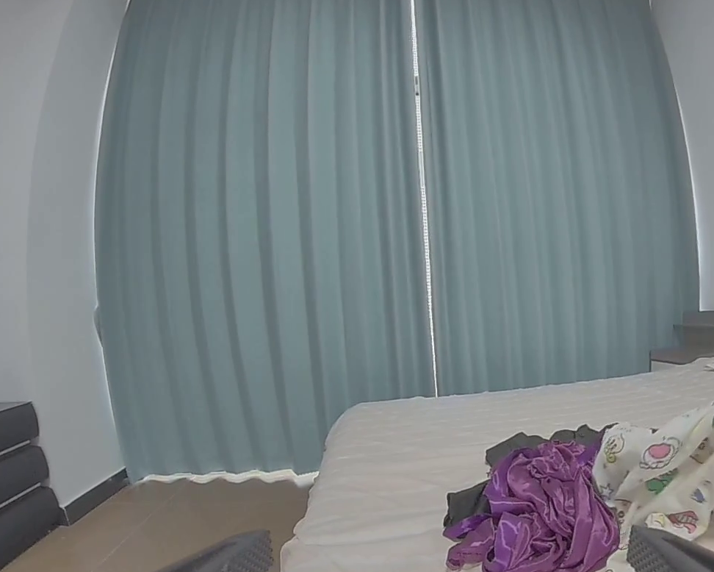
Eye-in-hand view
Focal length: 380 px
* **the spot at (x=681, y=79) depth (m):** 1.68
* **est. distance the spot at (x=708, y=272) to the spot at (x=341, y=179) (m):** 2.07
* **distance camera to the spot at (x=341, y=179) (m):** 1.82
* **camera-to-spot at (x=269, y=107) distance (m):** 1.87
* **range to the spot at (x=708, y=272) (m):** 1.58
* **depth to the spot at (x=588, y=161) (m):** 1.75
